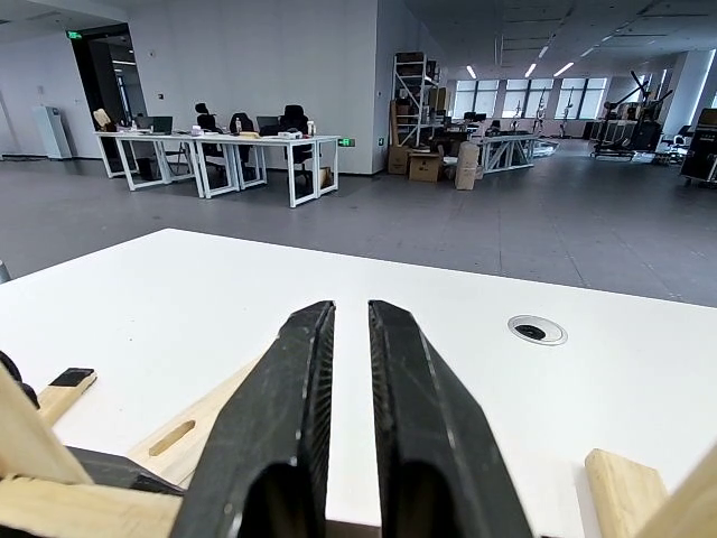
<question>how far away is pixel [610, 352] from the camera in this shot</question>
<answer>Around 342 millimetres.</answer>
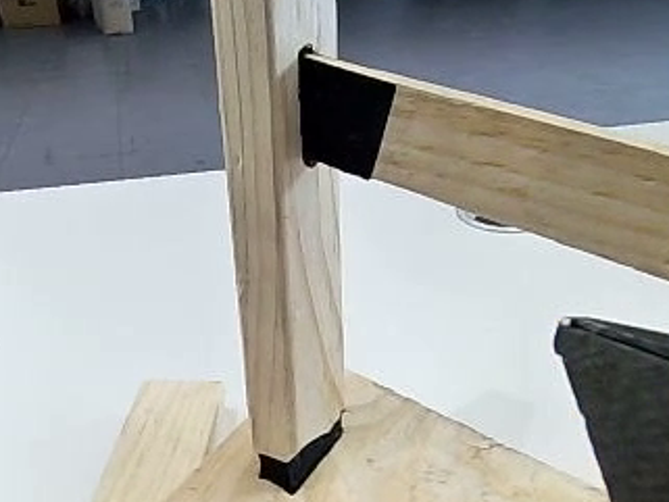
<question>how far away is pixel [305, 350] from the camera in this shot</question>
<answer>Around 203 millimetres.</answer>
